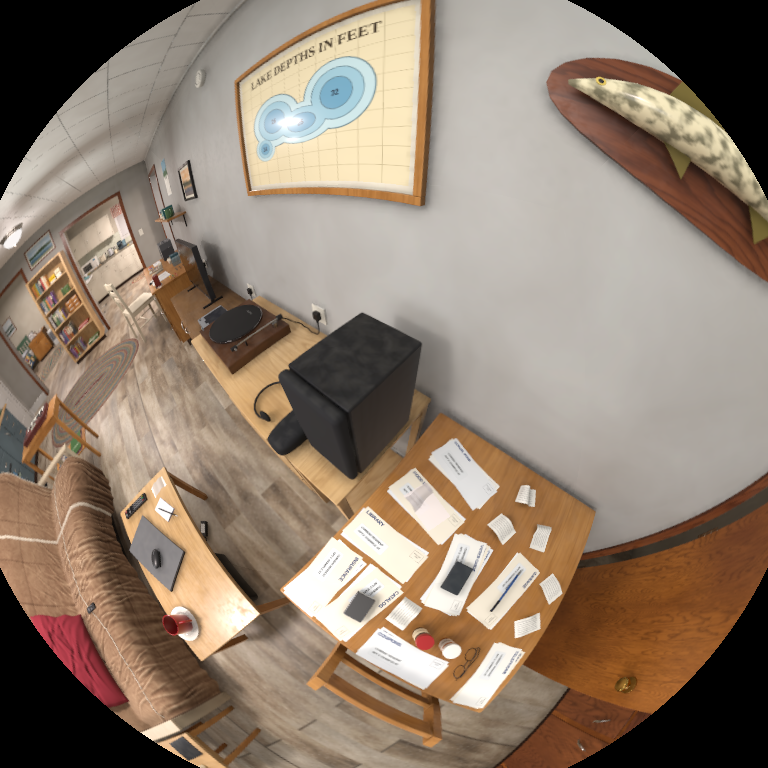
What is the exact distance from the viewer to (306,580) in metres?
0.535

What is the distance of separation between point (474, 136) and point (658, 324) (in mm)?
498

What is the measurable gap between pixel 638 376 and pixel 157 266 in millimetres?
3915

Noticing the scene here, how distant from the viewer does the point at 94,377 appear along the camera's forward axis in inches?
75.13

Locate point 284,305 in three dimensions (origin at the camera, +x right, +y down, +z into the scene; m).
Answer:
(-0.524, -0.414, 1.240)

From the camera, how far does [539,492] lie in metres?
0.693

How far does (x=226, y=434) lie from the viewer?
1.602 meters

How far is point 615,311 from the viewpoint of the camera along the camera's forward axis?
1.110ft

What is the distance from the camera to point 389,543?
0.617 m

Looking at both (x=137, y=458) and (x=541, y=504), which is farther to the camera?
(x=137, y=458)

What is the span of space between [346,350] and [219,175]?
1.334 m

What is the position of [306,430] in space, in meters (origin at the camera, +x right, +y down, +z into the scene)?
(-0.206, 0.124, 0.654)

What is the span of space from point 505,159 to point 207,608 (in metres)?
1.668

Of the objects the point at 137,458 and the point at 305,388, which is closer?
the point at 305,388

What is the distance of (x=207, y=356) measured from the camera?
103.6 centimetres

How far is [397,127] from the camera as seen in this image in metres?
0.353

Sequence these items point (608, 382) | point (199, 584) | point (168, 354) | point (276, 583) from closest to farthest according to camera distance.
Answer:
1. point (608, 382)
2. point (199, 584)
3. point (276, 583)
4. point (168, 354)

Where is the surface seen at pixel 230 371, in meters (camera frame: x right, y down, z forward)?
(-0.645, -0.052, 0.944)

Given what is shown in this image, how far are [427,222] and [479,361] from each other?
38.7 centimetres

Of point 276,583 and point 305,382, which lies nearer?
point 305,382

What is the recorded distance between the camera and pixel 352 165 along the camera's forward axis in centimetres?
48.4

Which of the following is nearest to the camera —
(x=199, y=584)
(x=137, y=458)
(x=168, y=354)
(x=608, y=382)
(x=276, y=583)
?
(x=608, y=382)

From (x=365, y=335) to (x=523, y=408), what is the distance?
1.584 ft
